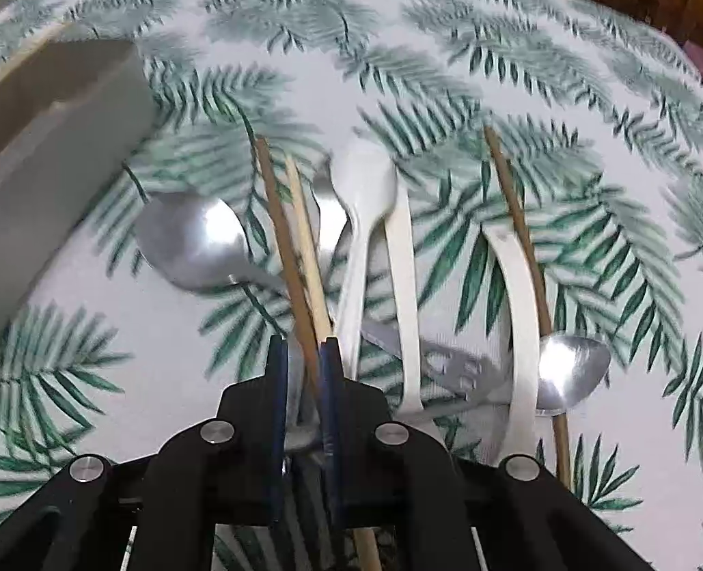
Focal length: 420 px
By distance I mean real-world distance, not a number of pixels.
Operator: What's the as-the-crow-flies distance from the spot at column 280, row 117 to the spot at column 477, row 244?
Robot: 135 millimeters
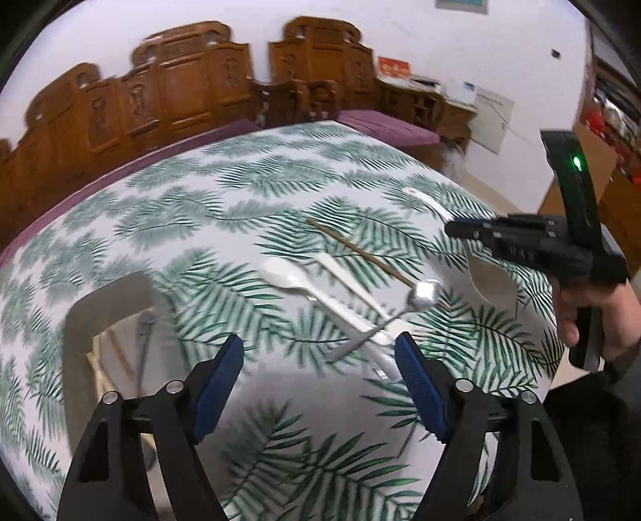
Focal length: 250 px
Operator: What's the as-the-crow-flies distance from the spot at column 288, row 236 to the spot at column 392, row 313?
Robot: 153 millimeters
